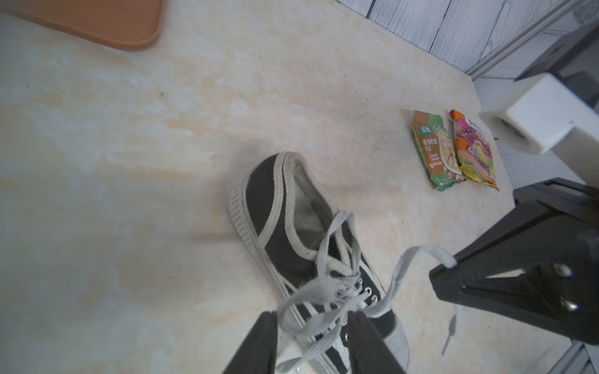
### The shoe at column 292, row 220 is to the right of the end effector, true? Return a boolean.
False

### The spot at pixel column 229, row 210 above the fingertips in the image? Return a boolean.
True

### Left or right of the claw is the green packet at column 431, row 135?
Right

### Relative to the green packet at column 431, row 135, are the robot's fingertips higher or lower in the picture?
Lower

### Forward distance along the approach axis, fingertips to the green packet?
13.5 inches

